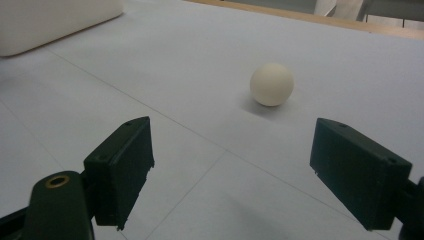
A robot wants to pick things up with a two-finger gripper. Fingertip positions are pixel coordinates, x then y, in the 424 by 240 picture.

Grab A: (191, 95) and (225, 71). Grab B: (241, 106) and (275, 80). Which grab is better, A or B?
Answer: B

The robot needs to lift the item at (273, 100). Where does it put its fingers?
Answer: [[239, 99], [298, 93]]

